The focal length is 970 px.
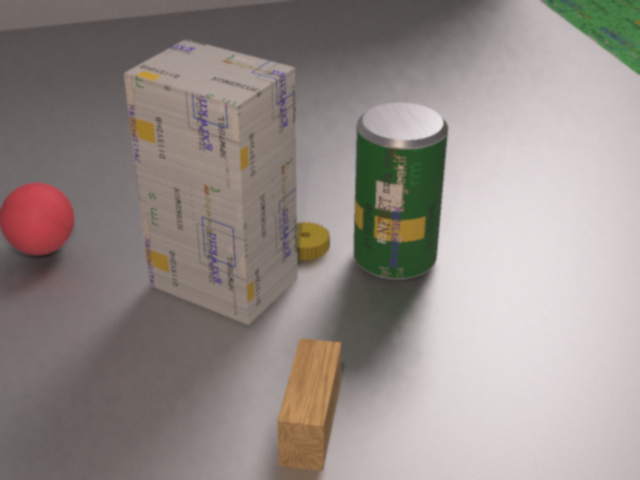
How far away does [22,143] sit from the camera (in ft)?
3.019

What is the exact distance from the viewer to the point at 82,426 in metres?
0.614

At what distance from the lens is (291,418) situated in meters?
0.568

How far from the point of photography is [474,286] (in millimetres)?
737

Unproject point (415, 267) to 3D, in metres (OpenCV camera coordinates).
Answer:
(0.072, 0.021, 0.734)

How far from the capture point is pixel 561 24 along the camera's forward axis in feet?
3.836

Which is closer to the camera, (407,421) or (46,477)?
(46,477)

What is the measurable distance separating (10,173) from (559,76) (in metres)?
0.578

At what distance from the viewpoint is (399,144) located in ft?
2.209

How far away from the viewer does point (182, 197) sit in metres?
0.666

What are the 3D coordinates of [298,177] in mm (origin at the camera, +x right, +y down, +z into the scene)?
(-19, -56, 870)

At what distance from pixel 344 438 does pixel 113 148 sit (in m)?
0.427

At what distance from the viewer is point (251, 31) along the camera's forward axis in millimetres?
1149

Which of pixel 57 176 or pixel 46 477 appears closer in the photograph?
pixel 46 477

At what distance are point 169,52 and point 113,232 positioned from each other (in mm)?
193

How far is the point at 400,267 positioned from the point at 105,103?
0.415 meters

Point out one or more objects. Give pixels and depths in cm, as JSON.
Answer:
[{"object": "box", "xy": [216, 176], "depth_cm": 63.8}, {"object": "ball", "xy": [36, 218], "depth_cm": 73.3}]

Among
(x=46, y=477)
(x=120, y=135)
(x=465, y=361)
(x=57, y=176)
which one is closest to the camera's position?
(x=46, y=477)
